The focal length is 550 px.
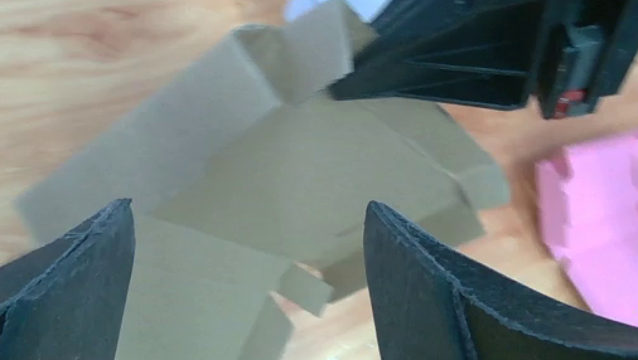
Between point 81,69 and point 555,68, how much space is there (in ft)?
1.295

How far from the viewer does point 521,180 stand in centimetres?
59.1

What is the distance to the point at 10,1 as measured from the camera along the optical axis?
449 mm

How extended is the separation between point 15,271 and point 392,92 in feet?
0.587

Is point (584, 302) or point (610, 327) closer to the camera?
point (610, 327)

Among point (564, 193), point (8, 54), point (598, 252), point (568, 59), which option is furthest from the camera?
point (598, 252)

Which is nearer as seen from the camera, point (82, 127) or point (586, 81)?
point (586, 81)

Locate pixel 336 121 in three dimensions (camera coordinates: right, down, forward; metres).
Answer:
(0.008, -0.029, 0.270)

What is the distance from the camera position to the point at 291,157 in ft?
0.933

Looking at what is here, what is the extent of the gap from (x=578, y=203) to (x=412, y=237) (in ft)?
1.651

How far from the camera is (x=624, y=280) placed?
582 millimetres

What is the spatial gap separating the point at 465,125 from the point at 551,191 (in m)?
0.104

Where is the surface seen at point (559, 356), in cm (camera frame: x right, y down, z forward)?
(2.4, 1.8, 6.0)

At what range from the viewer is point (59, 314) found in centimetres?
8.8

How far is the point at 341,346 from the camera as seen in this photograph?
0.468m

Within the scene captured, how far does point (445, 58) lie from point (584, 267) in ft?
1.442

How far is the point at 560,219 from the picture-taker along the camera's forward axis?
56.0cm

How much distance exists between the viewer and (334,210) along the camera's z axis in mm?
341

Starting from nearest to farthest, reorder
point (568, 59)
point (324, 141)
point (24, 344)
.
point (24, 344), point (568, 59), point (324, 141)

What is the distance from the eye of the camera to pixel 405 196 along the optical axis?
1.127 ft

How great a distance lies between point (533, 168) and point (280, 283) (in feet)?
1.104

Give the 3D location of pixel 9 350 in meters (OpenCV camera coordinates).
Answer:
(-0.042, 0.023, 0.070)

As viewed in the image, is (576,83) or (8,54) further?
(8,54)
